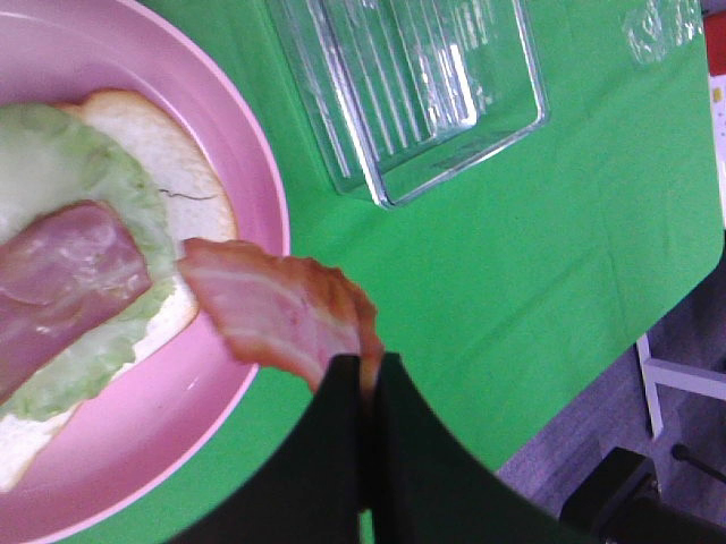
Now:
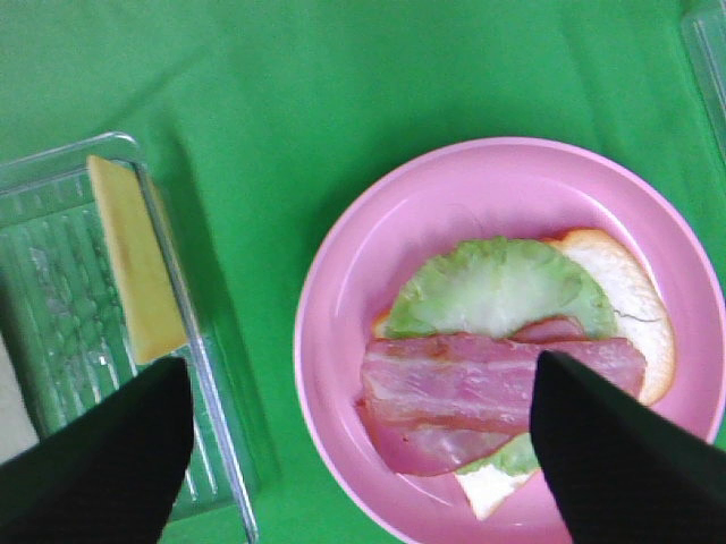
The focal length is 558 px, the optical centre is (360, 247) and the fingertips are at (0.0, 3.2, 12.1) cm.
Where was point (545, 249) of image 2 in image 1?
[55, 117]
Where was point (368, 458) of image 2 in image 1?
out of view
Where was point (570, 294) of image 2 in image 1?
[96, 173]
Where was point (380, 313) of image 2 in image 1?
out of view
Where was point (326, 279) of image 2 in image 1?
out of view
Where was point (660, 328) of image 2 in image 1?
[218, 205]
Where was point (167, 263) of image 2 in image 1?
out of view
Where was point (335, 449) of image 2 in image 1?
out of view
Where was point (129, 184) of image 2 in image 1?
out of view
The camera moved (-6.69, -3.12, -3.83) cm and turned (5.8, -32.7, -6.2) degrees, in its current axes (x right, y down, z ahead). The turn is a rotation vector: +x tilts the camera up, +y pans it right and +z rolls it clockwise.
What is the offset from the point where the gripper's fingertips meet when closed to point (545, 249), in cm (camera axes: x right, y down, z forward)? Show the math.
Match in image 1: (55, 117)
Lens distortion: small
Corrected for the turn = (55, 117) rotated by (-5.8, 32.7, 6.2) degrees = (412, 176)
Parallax in x = 412 − 545 = -133 px
Pixels from centre = 412 − 360 = 52 px
Depth = (focal length × move right − pixels from centre × move ahead) ÷ parallax = (558 × (-6.69) − 52 × (-3.83)) ÷ (-133) = (-3733.02 − (-199.16)) ÷ (-133) = -3533.86 ÷ (-133) = 26.6 cm
Right of the camera = (x − centre x) × depth ÷ focal length = (545 − 360) × 26.6 ÷ 558 = 8.8 cm
Down from the camera = (y − centre y) × depth ÷ focal length = (249 − 247) × 26.6 ÷ 558 = 0.1 cm
From the fingertips = (right, down, depth) − fingertips = (8.8, 0.1, 26.6) − (0.0, 3.2, 12.1) = (8.8, -3.1, 14.5) cm
Between the fingers? no
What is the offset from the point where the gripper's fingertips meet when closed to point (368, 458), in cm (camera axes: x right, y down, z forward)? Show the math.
Match in image 1: out of view, so can't triangulate
Estimated depth ≈ 28.3 cm
Right of the camera = (x − centre x) × depth ÷ focal length = (368 − 360) × 28.3 ÷ 558 = 0.4 cm
Down from the camera = (y − centre y) × depth ÷ focal length = (458 − 247) × 28.3 ÷ 558 = 10.7 cm
From the fingertips = (right, down, depth) − fingertips = (0.4, 10.7, 28.3) − (0.0, 3.2, 12.1) = (0.4, 7.5, 16.2) cm
Between the fingers? no
